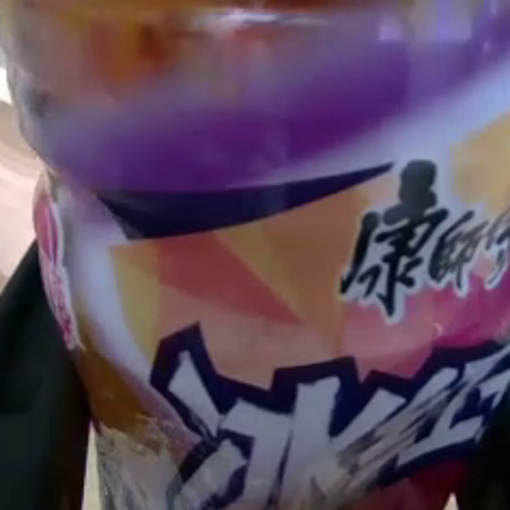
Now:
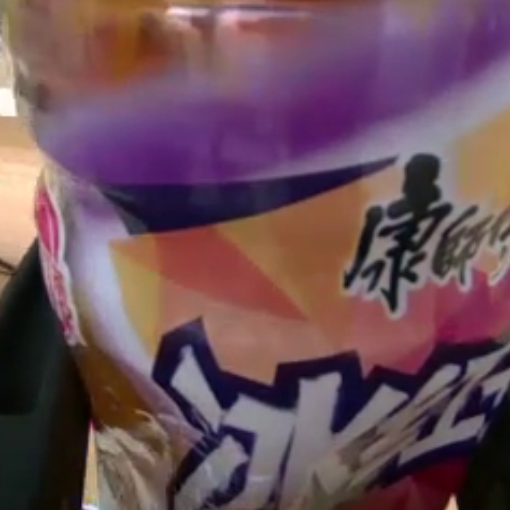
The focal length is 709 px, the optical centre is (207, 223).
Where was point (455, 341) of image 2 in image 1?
on the gripper
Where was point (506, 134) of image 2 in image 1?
on the gripper
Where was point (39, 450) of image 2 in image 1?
on the gripper
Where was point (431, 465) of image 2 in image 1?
on the gripper
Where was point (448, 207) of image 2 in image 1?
on the gripper
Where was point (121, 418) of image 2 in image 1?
on the gripper
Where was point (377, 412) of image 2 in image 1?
on the gripper
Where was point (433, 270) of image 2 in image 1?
on the gripper
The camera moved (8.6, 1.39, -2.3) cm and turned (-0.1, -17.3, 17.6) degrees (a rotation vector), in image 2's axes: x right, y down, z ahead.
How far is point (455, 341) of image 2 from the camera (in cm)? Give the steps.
Same point in image 1: it moves with the camera, so can't triangulate
Depth ≈ 7.1 cm
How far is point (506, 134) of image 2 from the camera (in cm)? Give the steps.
Same point in image 1: it moves with the camera, so can't triangulate
Depth ≈ 6.1 cm
